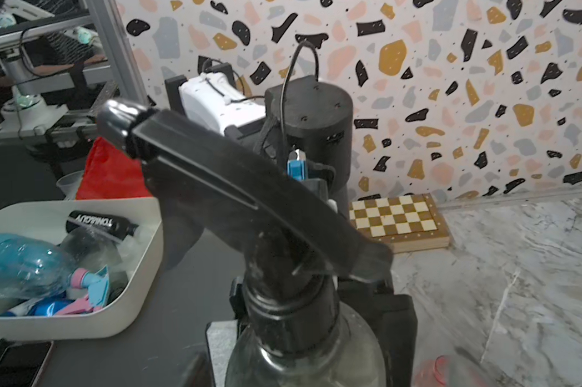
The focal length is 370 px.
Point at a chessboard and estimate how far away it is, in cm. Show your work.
Position in the image: (401, 222)
Opposite edges: (396, 197), (402, 252)
Size in the image = sqrt((402 - 396)^2 + (252 - 197)^2) = 55 px
Actual size ≈ 11.6 cm
Depth = focal length * actual size / size in the image = 370 * 11.6 / 55 = 78.0 cm
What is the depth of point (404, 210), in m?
0.77
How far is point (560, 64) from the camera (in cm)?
74.7
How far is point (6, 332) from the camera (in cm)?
58.6
